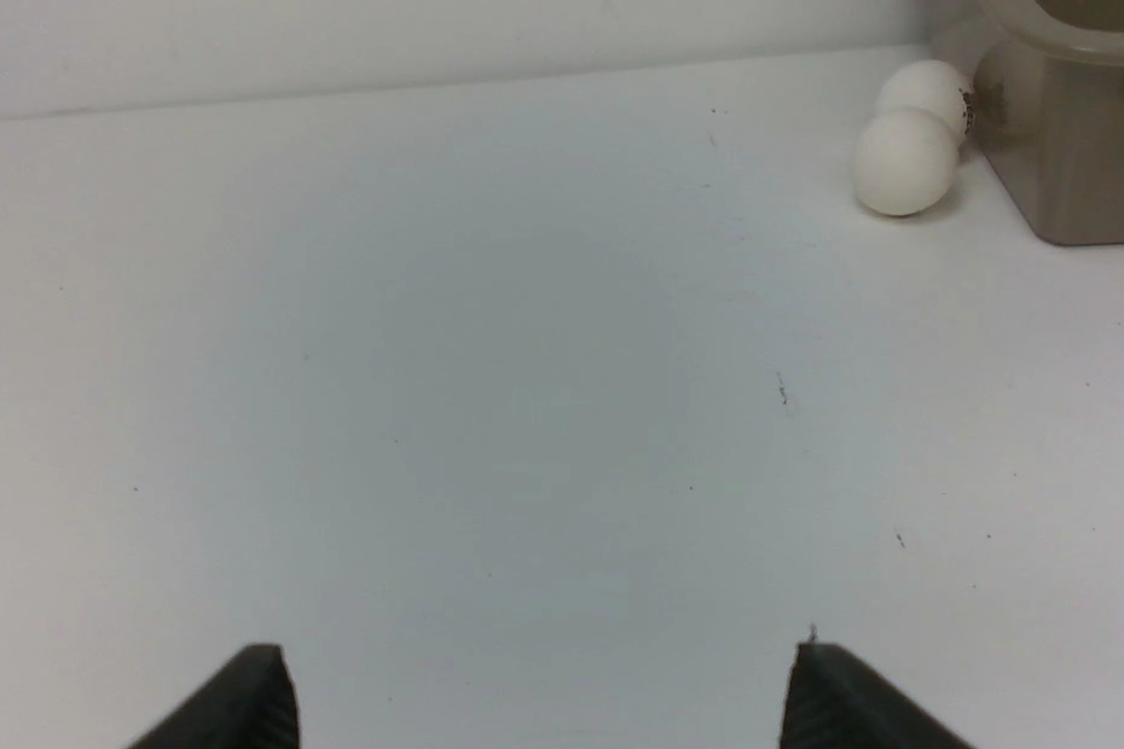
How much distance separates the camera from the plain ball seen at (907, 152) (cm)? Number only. 40.7
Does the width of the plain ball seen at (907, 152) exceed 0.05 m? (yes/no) No.
